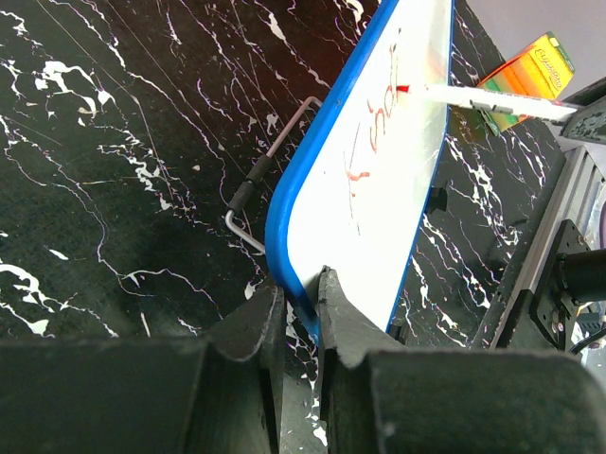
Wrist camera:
(1) Could you tell me how far to the left or right the marker is from the fingers? In cm, please. Digits only. Use signs: + is right.
Solution: +13
(2) How far is the whiteboard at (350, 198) from my fingertips? In cm, please. Digits only.
Solution: 4
(3) How far forward along the tool axis does the marker sit relative to the gripper's fingertips? In cm, please. Digits only.
Solution: 9
